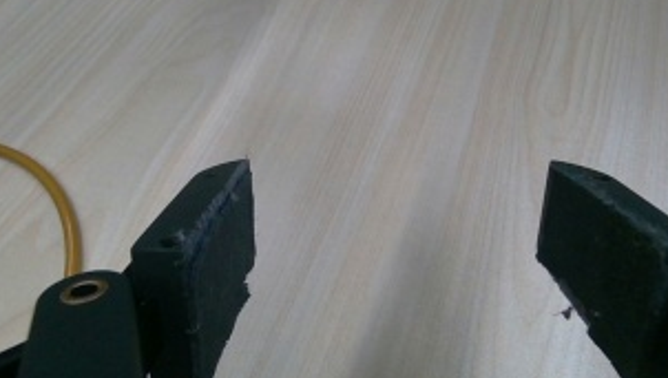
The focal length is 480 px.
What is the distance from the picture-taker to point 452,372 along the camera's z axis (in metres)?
0.158

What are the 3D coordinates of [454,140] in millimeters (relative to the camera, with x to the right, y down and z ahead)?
(52, -21, 202)

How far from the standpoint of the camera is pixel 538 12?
0.238 meters

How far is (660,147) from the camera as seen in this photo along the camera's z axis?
0.641 ft

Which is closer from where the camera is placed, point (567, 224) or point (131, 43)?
point (567, 224)

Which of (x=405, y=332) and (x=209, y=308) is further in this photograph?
(x=405, y=332)

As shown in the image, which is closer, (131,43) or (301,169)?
(301,169)

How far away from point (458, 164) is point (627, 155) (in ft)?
0.234

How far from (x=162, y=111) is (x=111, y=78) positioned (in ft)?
0.119

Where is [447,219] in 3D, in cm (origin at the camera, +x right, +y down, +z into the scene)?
(4.4, 1.2, 18.4)

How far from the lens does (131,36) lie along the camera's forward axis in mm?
245

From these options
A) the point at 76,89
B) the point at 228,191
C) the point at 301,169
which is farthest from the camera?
the point at 76,89

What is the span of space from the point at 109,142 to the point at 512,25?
7.86 inches

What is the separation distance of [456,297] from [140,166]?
5.45 inches

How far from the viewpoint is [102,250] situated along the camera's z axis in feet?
0.614

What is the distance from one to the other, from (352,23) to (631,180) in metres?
0.147

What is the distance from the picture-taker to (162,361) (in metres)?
0.076

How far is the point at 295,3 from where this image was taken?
0.251 metres

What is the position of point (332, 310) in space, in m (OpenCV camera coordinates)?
(0.000, 0.042, 0.170)

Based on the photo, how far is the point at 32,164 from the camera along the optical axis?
206mm

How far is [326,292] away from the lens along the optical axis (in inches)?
6.82

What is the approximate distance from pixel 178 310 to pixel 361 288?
0.352 feet

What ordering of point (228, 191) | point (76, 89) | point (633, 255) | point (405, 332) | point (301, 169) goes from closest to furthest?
point (633, 255), point (228, 191), point (405, 332), point (301, 169), point (76, 89)
